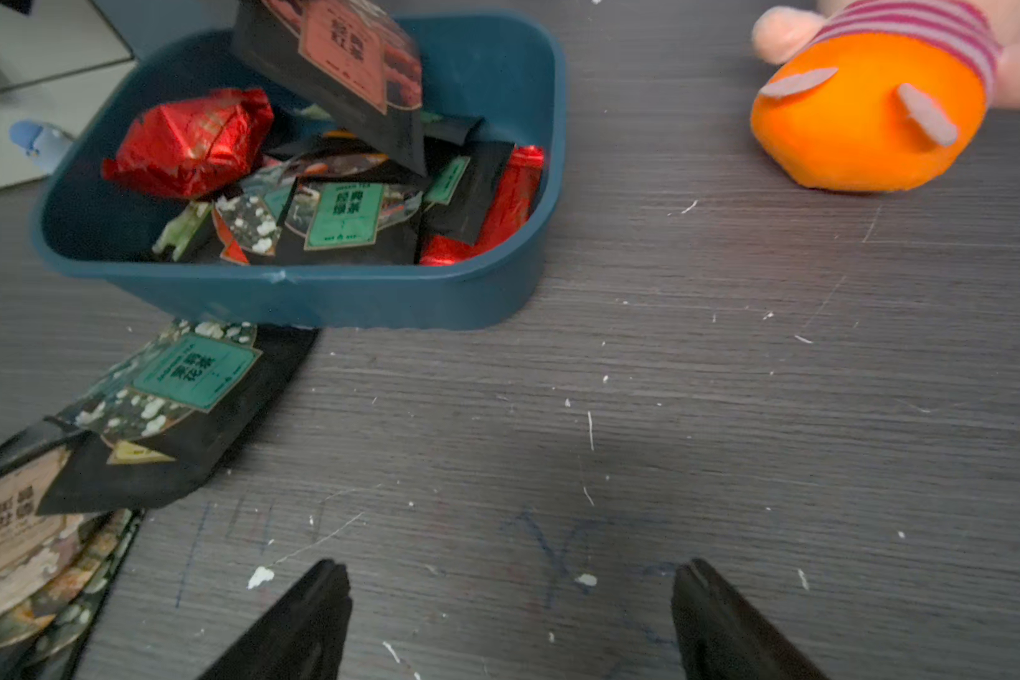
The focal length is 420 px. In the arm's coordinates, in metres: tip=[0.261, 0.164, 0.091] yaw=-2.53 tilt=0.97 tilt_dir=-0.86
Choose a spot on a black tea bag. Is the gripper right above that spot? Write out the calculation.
Black tea bag: pixel (344, 55)
Spot straight below the gripper: (552, 581)
Gap right in the image ≈ -0.077 m
Gap up in the image ≈ 0.183 m
Image right, in the arm's axes = (cos(yaw), sin(yaw)) = (cos(-2.53), sin(-2.53)) = (-0.819, -0.574)
Image up, in the arm's axes = (-sin(yaw), cos(yaw)) = (0.574, -0.819)
Move = gap right * image right + gap up * image up = -0.077 * (-0.819, -0.574) + 0.183 * (0.574, -0.819) = (0.168, -0.106) m
Goal = tip + move = (0.261, 0.164) + (0.168, -0.106) = (0.429, 0.058) m
Length of the move = sqrt(0.168^2 + (-0.106)^2) = 0.199 m
Lined up (within 0.02 m)? 0.199 >= 0.02, so no
